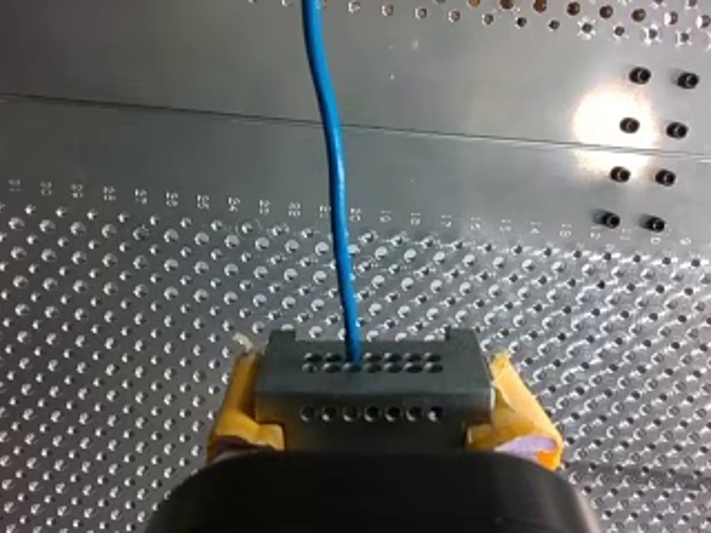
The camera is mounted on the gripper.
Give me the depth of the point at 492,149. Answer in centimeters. 42.8 cm.
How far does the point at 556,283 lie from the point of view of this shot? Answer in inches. 17.8 in.
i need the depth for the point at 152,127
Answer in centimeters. 42.5 cm.
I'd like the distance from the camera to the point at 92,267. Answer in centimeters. 45.1 cm.
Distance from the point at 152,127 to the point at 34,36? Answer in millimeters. 84 mm.
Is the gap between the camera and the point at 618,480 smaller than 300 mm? No.
